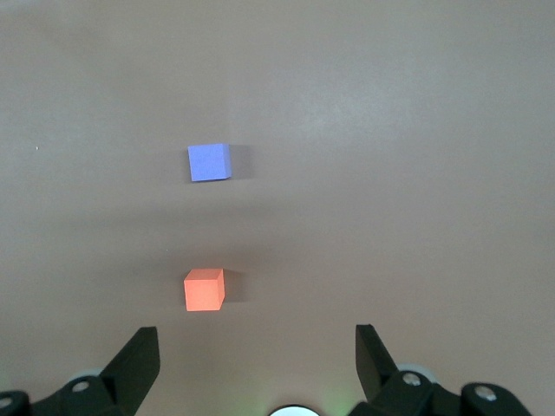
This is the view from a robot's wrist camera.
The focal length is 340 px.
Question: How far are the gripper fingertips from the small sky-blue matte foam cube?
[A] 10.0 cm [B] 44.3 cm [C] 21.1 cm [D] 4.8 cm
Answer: [B]

